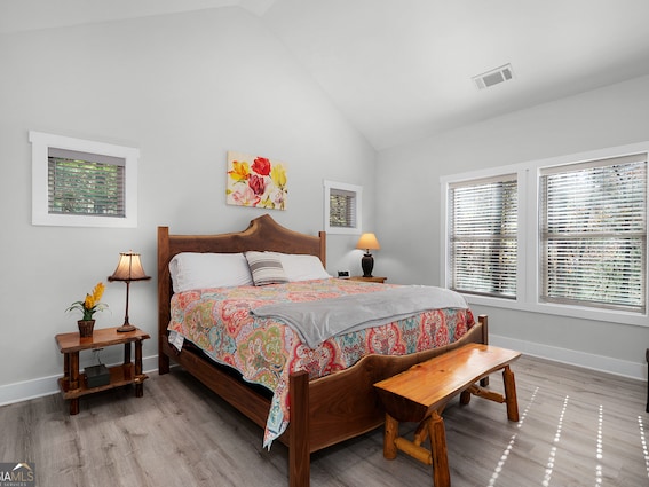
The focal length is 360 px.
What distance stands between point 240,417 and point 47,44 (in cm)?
317

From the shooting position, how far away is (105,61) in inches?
123

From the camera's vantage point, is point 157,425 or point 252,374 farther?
point 157,425

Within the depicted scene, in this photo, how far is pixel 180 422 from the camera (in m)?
2.37

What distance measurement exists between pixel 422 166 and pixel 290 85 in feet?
6.54

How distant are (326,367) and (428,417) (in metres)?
0.54

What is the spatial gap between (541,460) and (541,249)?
8.02 ft

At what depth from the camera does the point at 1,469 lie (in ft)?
6.04

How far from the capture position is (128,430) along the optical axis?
89.3 inches

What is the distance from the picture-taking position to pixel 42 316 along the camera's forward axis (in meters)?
2.86

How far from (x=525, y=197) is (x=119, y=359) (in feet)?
14.0

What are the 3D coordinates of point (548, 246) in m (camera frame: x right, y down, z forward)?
(2.34, 0.04, 3.77)

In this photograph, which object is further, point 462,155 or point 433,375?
point 462,155

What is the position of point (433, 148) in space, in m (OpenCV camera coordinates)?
(1.41, -1.23, 4.72)

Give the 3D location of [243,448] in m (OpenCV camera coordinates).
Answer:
(-0.46, 1.15, 2.05)

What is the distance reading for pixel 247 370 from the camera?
1953 mm

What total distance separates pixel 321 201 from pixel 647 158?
3291 mm

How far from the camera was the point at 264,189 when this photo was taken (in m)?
4.17

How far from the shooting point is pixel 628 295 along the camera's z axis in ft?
10.7

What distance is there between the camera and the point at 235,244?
12.4ft

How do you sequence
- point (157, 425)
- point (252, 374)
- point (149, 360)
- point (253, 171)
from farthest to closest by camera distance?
point (253, 171)
point (149, 360)
point (157, 425)
point (252, 374)

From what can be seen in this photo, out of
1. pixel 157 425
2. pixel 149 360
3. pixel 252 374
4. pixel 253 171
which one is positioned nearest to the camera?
pixel 252 374

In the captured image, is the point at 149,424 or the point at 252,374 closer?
the point at 252,374
